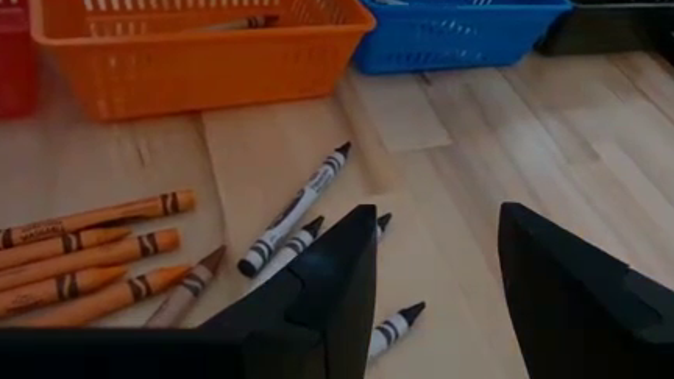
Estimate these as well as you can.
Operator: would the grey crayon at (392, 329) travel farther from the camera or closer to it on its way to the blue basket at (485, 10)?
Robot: farther
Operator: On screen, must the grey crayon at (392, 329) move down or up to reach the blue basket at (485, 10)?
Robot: up
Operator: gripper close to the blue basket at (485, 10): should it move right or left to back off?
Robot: left
